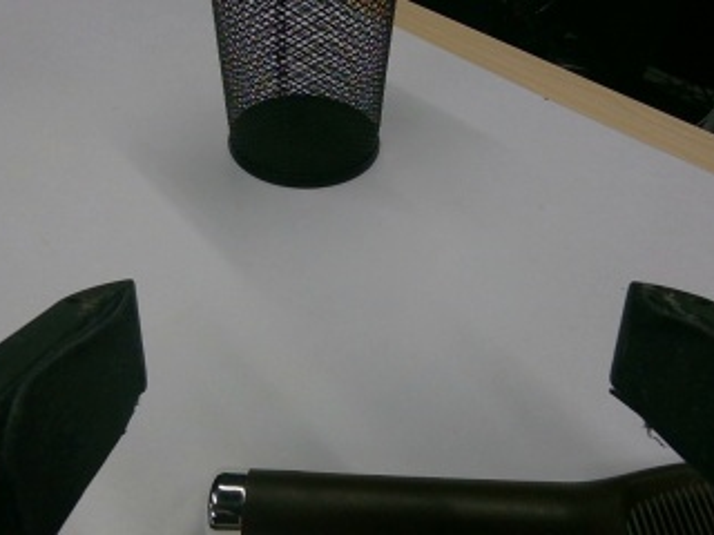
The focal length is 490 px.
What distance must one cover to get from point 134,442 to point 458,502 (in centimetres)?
10.1

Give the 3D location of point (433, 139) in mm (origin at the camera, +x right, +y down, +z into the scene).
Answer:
(45, -75, 284)

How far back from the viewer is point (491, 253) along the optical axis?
22.5 centimetres

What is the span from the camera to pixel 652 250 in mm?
234

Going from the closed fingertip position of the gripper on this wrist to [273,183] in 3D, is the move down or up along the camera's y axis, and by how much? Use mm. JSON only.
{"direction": "up", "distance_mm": 49}

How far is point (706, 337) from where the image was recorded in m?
0.07

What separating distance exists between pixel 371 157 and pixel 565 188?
10.4 cm

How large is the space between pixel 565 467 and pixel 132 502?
0.14m

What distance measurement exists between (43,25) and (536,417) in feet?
1.37

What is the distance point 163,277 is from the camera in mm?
199

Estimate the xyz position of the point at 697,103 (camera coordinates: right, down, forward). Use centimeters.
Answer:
(108.4, -52.4, 158.4)

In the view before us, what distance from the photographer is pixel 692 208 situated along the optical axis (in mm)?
257

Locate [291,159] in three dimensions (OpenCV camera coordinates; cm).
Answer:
(-3.2, -5.2, 23.3)

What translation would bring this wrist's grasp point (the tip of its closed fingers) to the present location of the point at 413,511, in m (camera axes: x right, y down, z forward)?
(0.011, 0.058, 0.015)

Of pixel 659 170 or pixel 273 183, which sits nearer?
pixel 273 183

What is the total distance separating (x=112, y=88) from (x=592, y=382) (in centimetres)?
31.0

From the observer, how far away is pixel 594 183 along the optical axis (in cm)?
26.6

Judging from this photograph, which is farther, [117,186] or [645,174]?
[645,174]

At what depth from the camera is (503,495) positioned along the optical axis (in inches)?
5.26

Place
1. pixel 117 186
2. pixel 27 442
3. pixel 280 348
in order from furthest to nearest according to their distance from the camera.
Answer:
pixel 117 186, pixel 280 348, pixel 27 442

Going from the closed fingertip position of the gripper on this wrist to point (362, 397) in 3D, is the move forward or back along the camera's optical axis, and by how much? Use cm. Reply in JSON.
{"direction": "forward", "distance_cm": 5.8}

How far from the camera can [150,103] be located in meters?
0.29

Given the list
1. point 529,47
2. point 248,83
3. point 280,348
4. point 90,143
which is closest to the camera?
point 280,348

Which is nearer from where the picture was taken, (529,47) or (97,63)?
(97,63)

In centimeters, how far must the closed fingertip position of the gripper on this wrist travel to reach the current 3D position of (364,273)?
9.7

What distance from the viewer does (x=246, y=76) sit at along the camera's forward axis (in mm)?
209

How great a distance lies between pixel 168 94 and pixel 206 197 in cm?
10.6
